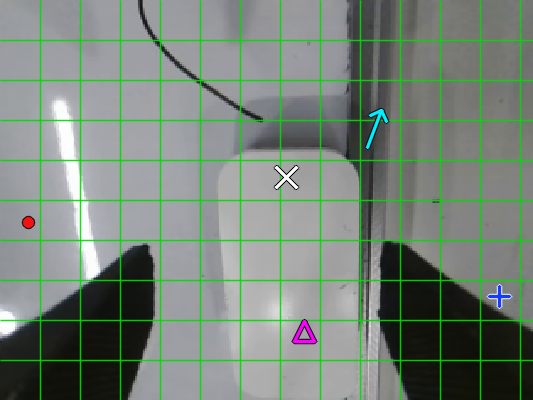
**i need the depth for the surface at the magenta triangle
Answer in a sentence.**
Seen from the camera, the surface at the magenta triangle lies at a depth of 0.195 m.

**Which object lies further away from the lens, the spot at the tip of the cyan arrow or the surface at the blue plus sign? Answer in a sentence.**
Between the surface at the blue plus sign and the spot at the tip of the cyan arrow, the one that lies farther from the camera is the surface at the blue plus sign.

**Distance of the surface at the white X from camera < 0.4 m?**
Yes.

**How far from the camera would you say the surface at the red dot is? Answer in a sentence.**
Looking through the camera, the surface at the red dot is about 0.230 m away.

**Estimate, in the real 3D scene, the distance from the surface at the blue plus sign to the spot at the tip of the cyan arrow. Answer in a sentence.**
Measured point to point, the surface at the blue plus sign and the spot at the tip of the cyan arrow are 0.124 m apart.

